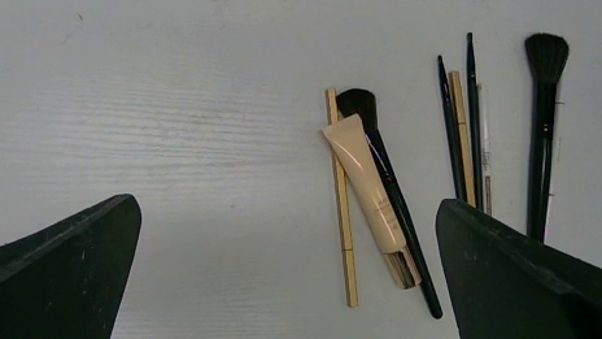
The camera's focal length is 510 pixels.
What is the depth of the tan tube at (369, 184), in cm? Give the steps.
Physical span ≈ 12.7 cm
Opposite edges: (339, 121), (417, 283)
Span in the image = √((417 - 339)² + (283 - 121)²) = 180 px
Distance from the camera = focal length · physical span / span in the image = 510 · 12.7 / 180 = 36.0 cm
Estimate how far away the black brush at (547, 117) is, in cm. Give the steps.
Physical span ≈ 13.3 cm
Opposite edges: (547, 34), (547, 203)
Span in the image = 203 - 34 = 169 px
Distance from the camera = focal length · physical span / span in the image = 510 · 13.3 / 169 = 40.1 cm
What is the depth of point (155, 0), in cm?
34.2
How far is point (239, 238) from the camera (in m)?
0.34
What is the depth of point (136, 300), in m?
0.32
